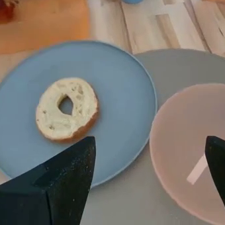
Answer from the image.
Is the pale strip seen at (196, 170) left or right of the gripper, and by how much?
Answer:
That's 7.6 centimeters to the right.
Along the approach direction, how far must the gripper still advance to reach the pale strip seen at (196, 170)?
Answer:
Roughly 15.3 centimeters ahead of the tips.
